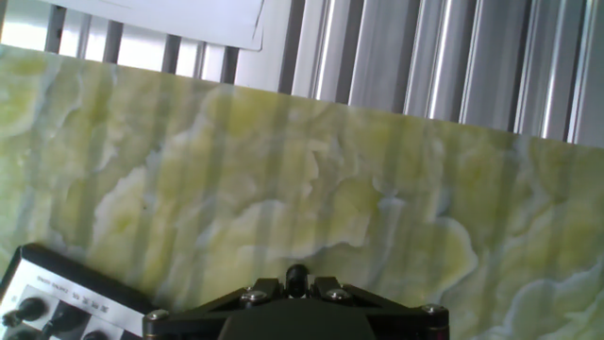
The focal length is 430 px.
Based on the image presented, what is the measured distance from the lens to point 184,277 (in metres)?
0.276

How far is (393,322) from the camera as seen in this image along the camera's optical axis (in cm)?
12.1

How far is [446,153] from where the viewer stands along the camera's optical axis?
28.0 centimetres

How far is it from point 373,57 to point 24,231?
0.253 metres

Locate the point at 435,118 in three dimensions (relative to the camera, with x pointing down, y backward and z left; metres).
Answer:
(-0.031, -0.282, -0.086)

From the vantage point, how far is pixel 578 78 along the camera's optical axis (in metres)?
0.285

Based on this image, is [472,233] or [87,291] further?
[472,233]

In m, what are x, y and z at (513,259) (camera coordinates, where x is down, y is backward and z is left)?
(0.061, -0.280, -0.136)

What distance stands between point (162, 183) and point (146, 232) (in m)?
0.033

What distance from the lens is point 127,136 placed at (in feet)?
0.906

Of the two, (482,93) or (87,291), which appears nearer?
(87,291)

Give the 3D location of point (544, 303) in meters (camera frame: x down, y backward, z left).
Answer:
(0.090, -0.280, -0.156)

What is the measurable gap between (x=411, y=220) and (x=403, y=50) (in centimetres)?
11.2

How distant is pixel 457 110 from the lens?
282 mm

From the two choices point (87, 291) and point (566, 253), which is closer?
point (87, 291)

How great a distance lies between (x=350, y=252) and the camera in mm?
278

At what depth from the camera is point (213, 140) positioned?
27.8 centimetres

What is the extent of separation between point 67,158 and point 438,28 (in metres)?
0.256

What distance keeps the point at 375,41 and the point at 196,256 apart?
0.601 feet

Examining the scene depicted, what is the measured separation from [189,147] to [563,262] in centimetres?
25.6

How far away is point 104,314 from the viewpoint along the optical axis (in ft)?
0.850
